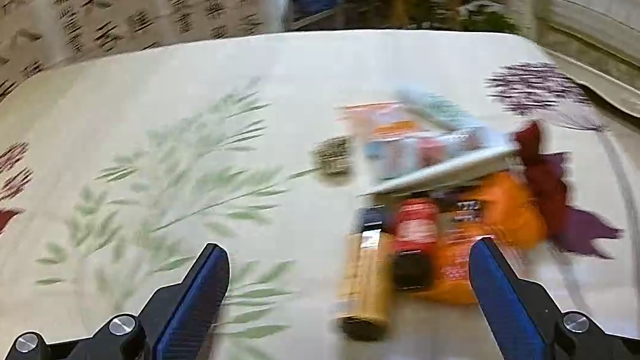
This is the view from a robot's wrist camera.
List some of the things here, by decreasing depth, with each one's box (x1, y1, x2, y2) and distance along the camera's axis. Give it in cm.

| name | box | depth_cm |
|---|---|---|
| orange snack bag | [342, 102, 421, 142] | 29.3 |
| red bottle | [392, 198, 439, 291] | 16.9 |
| yellow black bottle | [337, 206, 393, 341] | 15.8 |
| orange snack bag | [416, 172, 547, 305] | 15.6 |

